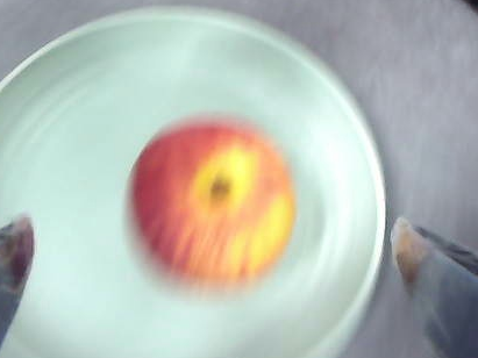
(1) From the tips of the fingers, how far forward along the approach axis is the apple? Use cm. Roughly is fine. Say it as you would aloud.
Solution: Six centimetres.
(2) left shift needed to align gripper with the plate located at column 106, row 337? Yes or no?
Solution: Yes.
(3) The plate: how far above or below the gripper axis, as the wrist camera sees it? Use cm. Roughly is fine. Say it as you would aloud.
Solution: Down ten centimetres.
